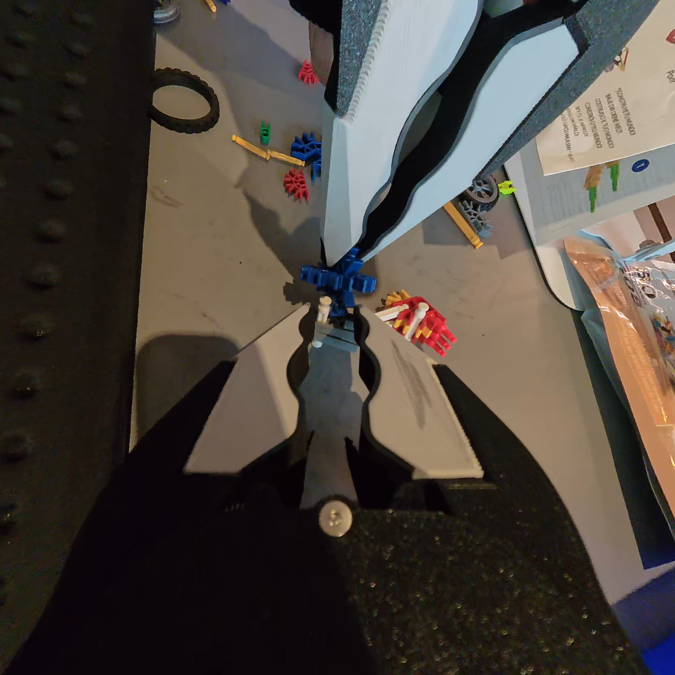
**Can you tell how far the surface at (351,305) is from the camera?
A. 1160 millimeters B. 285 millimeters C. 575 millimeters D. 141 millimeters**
D.

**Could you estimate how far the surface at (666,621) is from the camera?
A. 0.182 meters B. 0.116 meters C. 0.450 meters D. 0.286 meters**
A.

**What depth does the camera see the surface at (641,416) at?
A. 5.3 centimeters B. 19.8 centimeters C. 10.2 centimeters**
B.

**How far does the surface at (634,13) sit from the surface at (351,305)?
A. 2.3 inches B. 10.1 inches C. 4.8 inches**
C.

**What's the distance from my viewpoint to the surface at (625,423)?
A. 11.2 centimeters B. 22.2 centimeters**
B.

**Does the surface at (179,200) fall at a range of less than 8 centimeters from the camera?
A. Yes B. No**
B.

